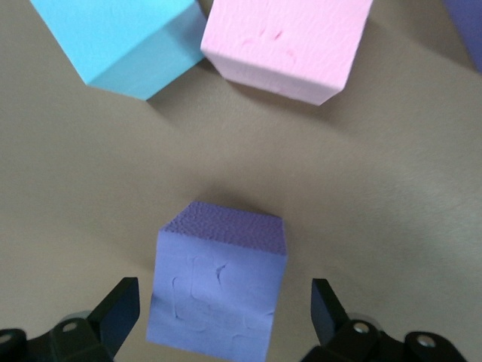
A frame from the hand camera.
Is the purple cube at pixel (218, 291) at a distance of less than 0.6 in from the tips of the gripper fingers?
No.

